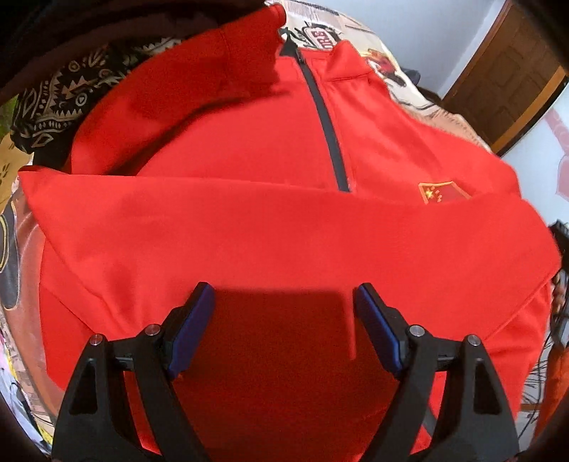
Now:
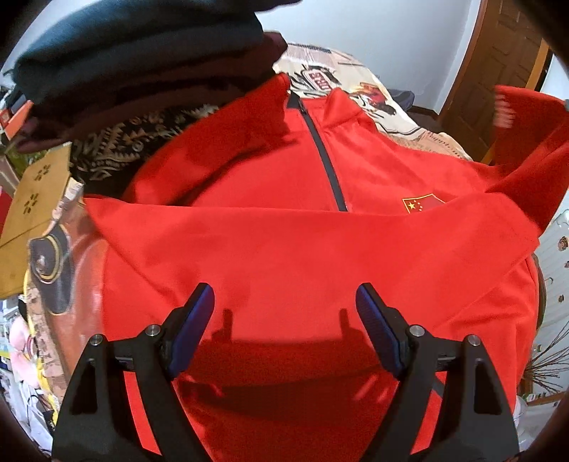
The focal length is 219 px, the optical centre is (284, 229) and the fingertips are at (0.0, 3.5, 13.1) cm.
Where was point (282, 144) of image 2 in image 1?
[269, 95]
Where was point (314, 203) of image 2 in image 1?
[307, 176]
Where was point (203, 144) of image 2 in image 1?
[156, 88]
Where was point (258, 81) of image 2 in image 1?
[241, 11]
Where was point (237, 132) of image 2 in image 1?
[206, 74]
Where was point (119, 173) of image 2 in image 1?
[62, 136]
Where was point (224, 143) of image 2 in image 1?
[188, 89]
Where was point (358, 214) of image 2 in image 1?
[363, 197]
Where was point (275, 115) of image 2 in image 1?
[261, 58]
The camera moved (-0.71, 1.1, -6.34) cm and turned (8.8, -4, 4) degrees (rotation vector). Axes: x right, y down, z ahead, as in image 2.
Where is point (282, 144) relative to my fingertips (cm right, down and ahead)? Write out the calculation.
In image 1: (269, 95)
Lens distortion: too large to triangulate
Depth by eye ~ 24.4 cm
Right of the camera ~ -0.2 cm
Down from the camera ~ -10.1 cm
Offset = (right, down, depth) - fingertips = (-0.2, -10.1, 24.4) - (0.0, 3.5, 13.1) = (-0.2, -13.6, 11.3) cm
Would closing now pinch that exact spot? no
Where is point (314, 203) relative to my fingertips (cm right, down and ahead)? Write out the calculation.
In image 1: (307, 176)
Lens distortion: small
Without the rotation = (307, 176) rotated by (-8.8, 4, -4) degrees = (319, 208)
Shift in x = 319 - 314 = 5 px, too small to triangulate
Depth by eye ~ 20.9 cm
Right of the camera = (x - centre x) * depth / focal length = (314 - 284) * 20.9 / 219 = 2.9 cm
Down from the camera = (y - centre y) * depth / focal length = (203 - 229) * 20.9 / 219 = -2.5 cm
Offset = (right, down, depth) - fingertips = (2.9, -2.5, 20.9) - (0.0, 3.5, 13.1) = (2.9, -6.0, 7.8) cm
Would closing now pinch that exact spot? no
